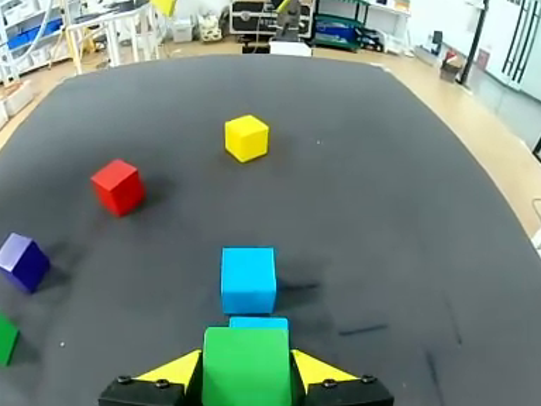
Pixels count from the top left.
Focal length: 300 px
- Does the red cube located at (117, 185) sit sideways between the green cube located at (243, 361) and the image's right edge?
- No
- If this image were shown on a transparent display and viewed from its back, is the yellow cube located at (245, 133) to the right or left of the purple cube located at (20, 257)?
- Left
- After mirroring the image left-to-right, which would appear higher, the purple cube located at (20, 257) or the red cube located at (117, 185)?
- The red cube
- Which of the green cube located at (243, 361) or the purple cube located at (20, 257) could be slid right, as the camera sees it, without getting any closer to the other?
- The green cube
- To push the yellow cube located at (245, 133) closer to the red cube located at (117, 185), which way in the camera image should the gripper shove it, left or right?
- Left
